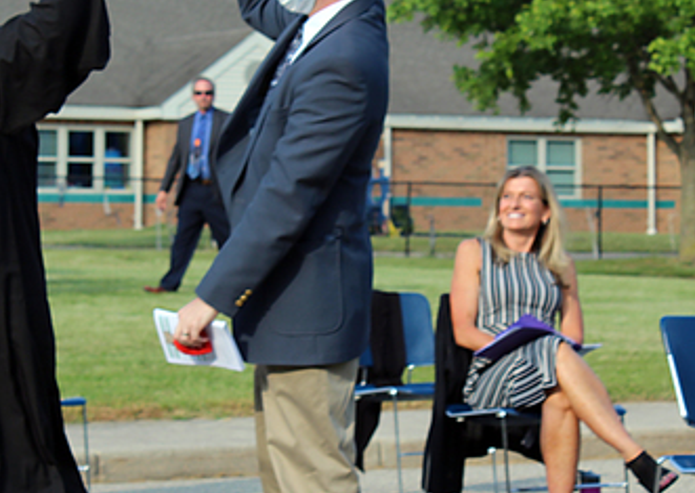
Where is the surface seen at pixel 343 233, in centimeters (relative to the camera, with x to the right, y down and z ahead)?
(-1, -4, 448)

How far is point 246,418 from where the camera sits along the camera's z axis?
32.9 feet

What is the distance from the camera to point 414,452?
357 inches

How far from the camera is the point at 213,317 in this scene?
14.2ft

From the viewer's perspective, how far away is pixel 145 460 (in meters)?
8.45

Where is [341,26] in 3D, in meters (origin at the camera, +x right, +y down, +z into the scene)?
(-0.02, -0.62, 4.46)

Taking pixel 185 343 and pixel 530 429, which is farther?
pixel 530 429

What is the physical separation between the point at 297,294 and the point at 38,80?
3.11 ft

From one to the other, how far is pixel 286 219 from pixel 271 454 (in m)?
0.71

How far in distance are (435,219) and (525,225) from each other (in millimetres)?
31388

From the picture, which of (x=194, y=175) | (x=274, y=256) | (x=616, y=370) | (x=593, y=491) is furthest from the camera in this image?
(x=194, y=175)

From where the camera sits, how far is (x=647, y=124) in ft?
139

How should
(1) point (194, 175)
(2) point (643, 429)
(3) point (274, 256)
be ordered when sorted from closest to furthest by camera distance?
(3) point (274, 256) < (2) point (643, 429) < (1) point (194, 175)

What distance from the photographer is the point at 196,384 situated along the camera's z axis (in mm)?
11001

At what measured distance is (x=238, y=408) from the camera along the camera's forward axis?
33.4ft

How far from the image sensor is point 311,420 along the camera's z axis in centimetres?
444

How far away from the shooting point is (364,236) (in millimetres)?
4604

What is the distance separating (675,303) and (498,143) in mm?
23846

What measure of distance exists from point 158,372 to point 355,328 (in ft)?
23.3

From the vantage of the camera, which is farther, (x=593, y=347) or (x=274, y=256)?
(x=593, y=347)

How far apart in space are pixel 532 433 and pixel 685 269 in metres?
17.6

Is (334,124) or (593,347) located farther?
(593,347)

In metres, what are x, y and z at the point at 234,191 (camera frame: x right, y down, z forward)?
(-0.34, -0.16, 4.67)
